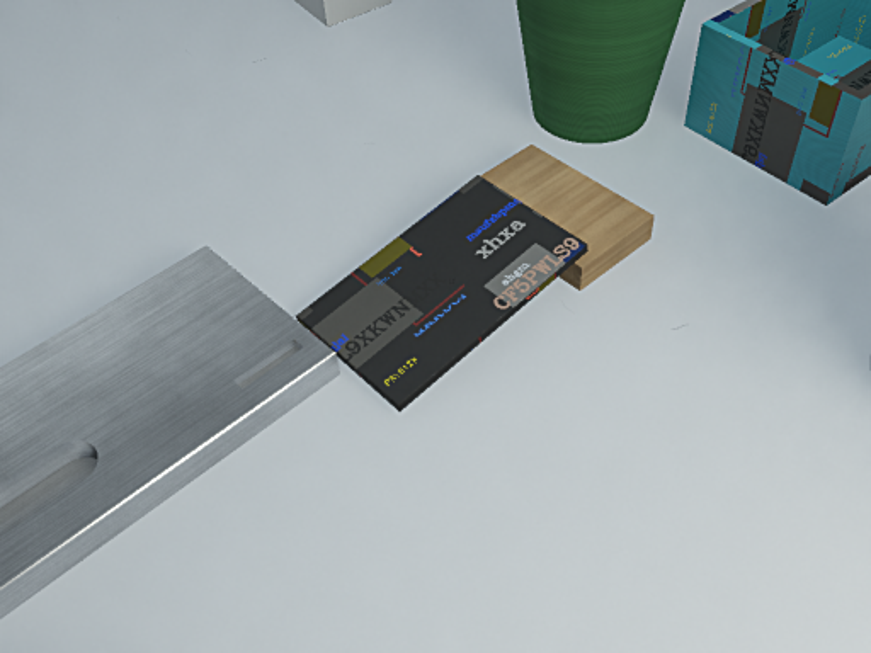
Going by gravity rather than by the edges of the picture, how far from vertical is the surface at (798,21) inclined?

~0°

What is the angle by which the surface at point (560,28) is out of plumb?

~9°

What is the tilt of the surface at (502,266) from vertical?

~82°

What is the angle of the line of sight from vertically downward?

~43°

